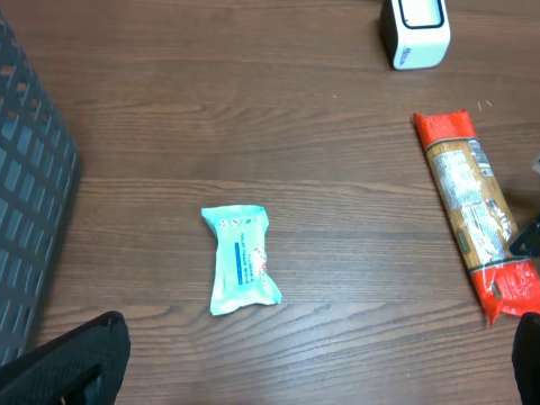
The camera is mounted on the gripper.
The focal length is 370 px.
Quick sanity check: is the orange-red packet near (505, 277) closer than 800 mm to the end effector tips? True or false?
True
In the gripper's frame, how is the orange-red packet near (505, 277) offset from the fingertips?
233 mm right, 204 mm down, 288 mm forward
